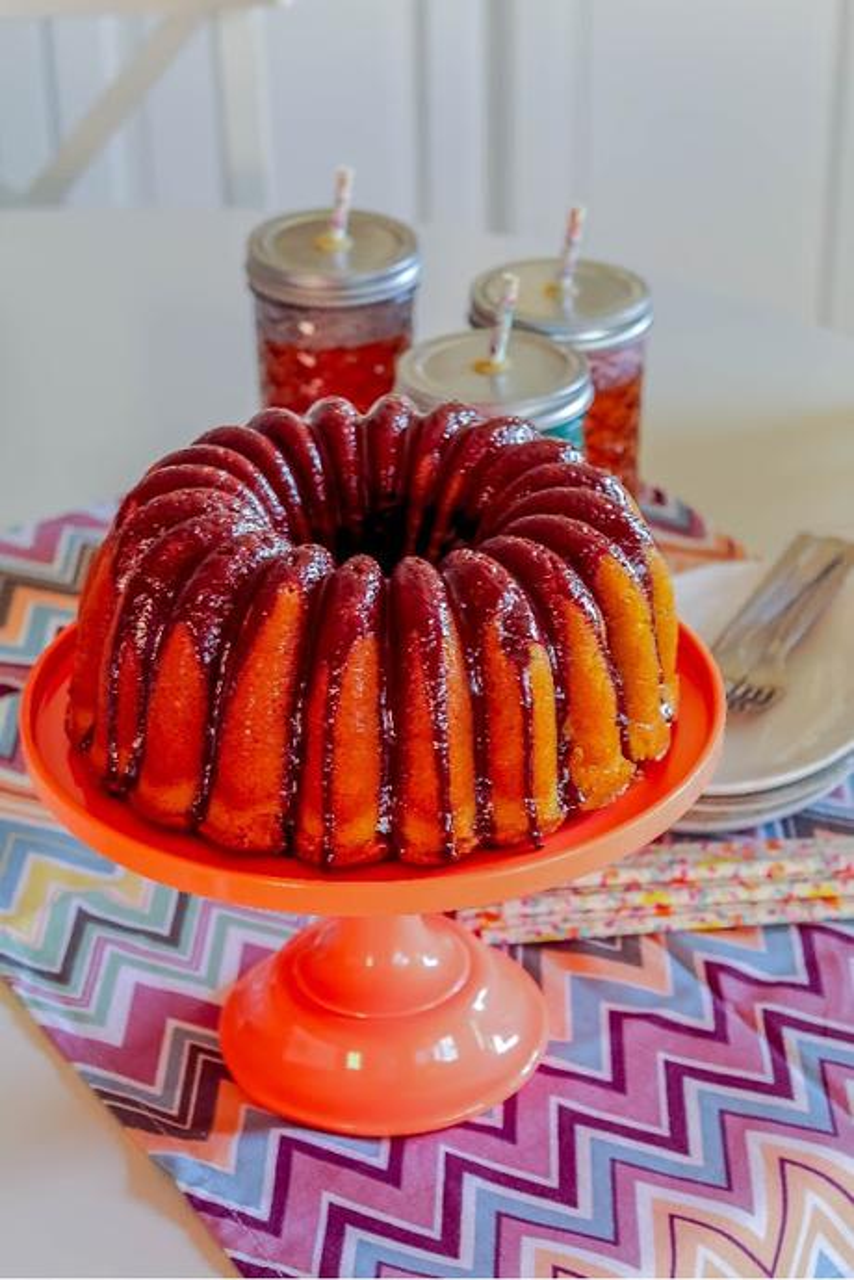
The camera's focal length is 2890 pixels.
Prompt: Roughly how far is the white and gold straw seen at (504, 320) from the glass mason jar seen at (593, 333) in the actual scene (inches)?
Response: 3.6 in

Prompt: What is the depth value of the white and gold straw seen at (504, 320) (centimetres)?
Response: 133.8 cm

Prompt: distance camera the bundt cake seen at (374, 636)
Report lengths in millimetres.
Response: 1030 mm

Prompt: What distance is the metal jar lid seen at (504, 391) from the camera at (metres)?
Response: 1.319 m

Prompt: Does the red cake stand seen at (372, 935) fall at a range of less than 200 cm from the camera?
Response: yes

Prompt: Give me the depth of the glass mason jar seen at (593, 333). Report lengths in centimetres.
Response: 141.7 cm

